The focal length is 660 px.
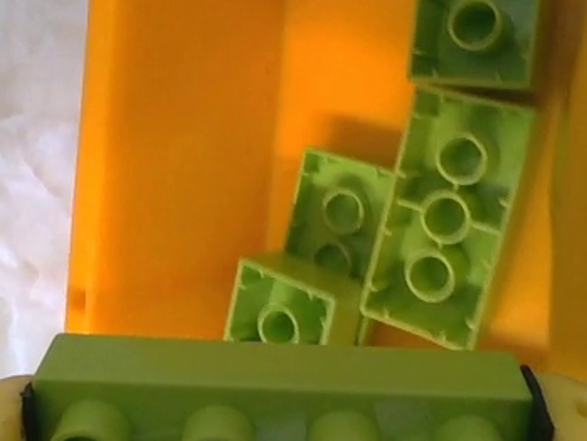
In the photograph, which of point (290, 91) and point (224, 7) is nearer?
point (224, 7)

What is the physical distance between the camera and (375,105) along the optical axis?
199 mm

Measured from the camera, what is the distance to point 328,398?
0.083m

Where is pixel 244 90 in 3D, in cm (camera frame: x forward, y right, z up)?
(19.8, -1.5, 4.0)

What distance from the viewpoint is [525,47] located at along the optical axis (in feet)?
0.529

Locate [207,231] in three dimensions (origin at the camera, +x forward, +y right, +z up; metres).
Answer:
(0.194, -0.025, -0.003)

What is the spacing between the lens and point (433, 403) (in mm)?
83

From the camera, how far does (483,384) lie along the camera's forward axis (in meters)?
0.085

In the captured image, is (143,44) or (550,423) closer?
(550,423)

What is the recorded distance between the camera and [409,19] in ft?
0.630

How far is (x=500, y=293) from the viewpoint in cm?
18.6

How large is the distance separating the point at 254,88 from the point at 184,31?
1.48 inches

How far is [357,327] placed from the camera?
187 millimetres

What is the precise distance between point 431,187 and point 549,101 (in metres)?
0.038

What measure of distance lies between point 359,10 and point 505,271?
88 mm

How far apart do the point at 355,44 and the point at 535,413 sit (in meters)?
0.141

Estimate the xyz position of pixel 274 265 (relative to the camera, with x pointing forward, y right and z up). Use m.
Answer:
(0.189, -0.005, -0.012)

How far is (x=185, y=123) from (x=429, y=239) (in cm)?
7.3

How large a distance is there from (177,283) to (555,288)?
0.107 metres

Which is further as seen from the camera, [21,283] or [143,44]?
[21,283]

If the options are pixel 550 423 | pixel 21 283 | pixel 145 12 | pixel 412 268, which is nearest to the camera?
pixel 550 423

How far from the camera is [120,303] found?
0.556 feet

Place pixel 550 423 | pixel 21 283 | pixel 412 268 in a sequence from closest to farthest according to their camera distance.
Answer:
pixel 550 423 → pixel 412 268 → pixel 21 283
